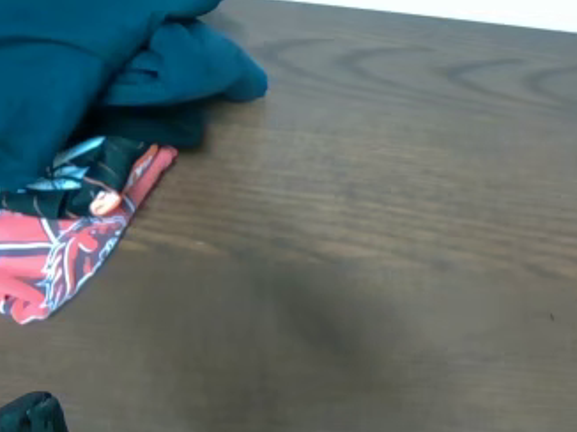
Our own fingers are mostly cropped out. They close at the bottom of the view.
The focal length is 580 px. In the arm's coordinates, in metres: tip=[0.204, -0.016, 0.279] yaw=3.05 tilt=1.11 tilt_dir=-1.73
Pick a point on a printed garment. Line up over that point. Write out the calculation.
Printed garment: pixel (0, 243)
Going straight down, the gripper lands: below the image
Error right in the image ≈ -0.201 m
Error up in the image ≈ 0.194 m
Image right, in the arm's axes = (cos(yaw), sin(yaw)) = (cos(3.05), sin(3.05)) = (-0.996, 0.091)
Image up, in the arm's axes = (-sin(yaw), cos(yaw)) = (-0.091, -0.996)
Move = error right × image right + error up × image up = -0.201 × (-0.996, 0.091) + 0.194 × (-0.091, -0.996) = (0.183, -0.212) m
New position = tip + move = (0.204, -0.016) + (0.183, -0.212) = (0.387, -0.228) m
Distance to move = √(0.183² + (-0.212)²) = 0.280 m
Lined up to begin with (within 0.02 m)? 0.280 ≥ 0.02, so no
